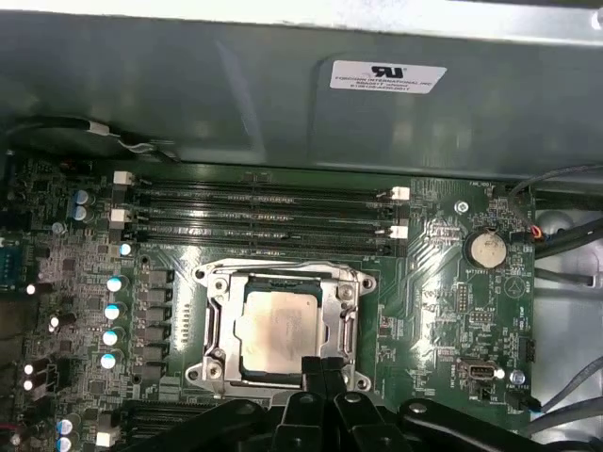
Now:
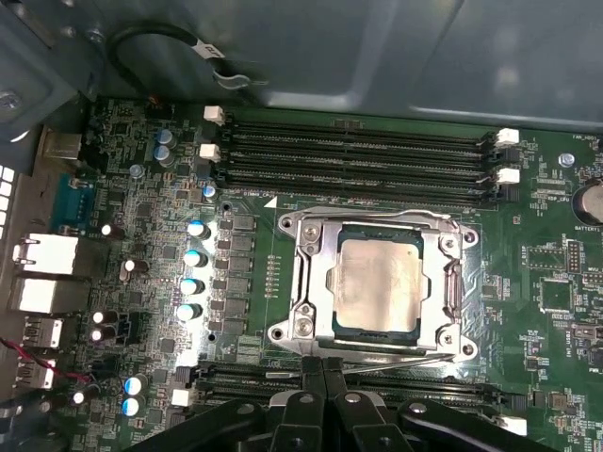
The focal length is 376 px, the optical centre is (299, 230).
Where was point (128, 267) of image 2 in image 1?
[53, 324]
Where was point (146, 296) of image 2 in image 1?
[75, 344]
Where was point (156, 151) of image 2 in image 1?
[75, 211]
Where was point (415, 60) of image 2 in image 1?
[297, 139]
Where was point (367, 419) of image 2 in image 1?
on the gripper
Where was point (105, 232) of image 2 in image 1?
[30, 291]
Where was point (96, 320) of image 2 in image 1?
[27, 372]
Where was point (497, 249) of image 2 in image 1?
[394, 293]
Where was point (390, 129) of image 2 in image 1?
[297, 181]
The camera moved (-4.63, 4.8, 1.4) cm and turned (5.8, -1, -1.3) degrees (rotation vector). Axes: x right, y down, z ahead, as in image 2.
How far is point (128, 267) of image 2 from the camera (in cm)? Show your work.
Same point in image 1: (53, 324)
Lens distortion: small
Without the rotation = (53, 324) rotated by (-5.8, 1, 1.3) degrees = (52, 359)
Shift in y = 359 - 267 = 92 px
Pixels from centre = 359 - 230 = 129 px
Depth = (focal length × move down - pixels from centre × move ahead) / shift = (376 × 4.8 - 129 × 1.4) / 92 = (1804.8 - 180.6) / 92 = 1624.2 / 92 = 17.7 cm
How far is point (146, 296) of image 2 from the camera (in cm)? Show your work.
Same point in image 1: (75, 344)
Lens distortion: small
Without the rotation = (75, 344) rotated by (-5.8, 1, 1.3) degrees = (73, 380)
Shift in y = 380 - 296 = 84 px
Pixels from centre = 380 - 230 = 150 px
Depth = (focal length × move down - pixels from centre × move ahead) / shift = (376 × 4.8 - 150 × 1.4) / 84 = (1804.8 - 210) / 84 = 1594.8 / 84 = 19.0 cm
